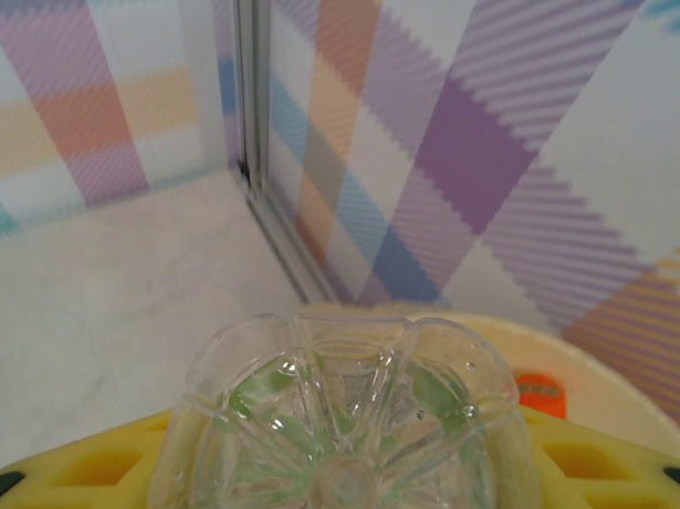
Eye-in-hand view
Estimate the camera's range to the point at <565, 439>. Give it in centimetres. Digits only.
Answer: 7.1
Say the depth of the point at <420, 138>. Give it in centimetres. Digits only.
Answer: 35.4
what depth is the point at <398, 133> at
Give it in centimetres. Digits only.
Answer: 37.6
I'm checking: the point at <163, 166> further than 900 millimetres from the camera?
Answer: No.
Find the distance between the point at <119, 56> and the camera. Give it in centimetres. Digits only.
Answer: 47.9
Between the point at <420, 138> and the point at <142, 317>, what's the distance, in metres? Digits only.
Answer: 0.387
